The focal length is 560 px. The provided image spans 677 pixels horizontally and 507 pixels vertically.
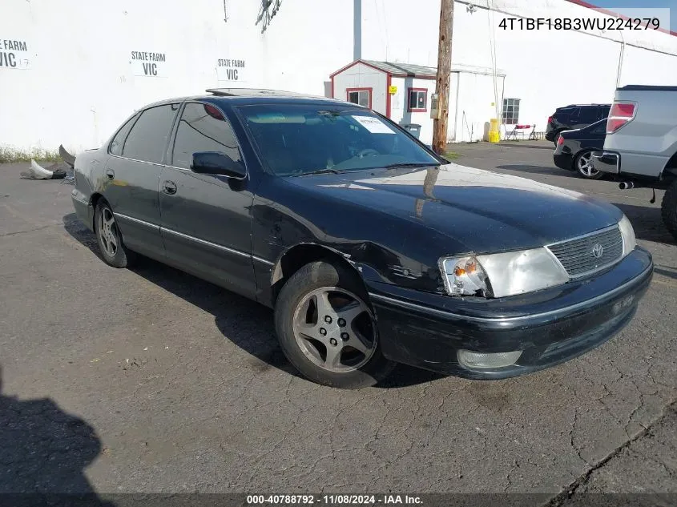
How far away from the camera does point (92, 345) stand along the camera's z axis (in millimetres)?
3756

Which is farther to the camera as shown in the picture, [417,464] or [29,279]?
[29,279]

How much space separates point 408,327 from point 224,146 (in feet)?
6.27

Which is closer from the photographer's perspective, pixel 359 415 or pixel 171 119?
pixel 359 415

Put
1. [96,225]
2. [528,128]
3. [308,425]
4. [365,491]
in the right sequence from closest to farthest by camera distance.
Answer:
1. [365,491]
2. [308,425]
3. [96,225]
4. [528,128]

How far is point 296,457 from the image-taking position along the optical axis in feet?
8.43

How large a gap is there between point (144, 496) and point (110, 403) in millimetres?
863

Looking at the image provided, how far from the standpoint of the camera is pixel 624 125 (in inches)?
252

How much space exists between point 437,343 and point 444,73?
1487cm

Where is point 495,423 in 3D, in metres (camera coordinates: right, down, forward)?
(0.79, 0.86, 2.84)

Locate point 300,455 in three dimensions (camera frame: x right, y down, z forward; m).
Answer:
(-0.17, 0.93, 2.59)

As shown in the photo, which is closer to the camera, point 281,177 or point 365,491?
point 365,491

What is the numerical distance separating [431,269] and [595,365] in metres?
1.54

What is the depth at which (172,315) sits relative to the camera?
4266 mm

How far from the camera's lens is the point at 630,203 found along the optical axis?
8.74 metres

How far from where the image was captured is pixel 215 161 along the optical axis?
11.3 feet

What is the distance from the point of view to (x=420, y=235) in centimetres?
263

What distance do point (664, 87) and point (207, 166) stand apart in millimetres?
5285

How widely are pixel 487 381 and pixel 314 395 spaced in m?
1.01

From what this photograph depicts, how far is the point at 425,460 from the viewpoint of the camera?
100 inches

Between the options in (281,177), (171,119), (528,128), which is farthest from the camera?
(528,128)

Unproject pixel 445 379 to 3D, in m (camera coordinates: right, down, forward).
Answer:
(0.62, 0.73, 3.28)

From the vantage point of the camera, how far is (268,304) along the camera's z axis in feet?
11.4
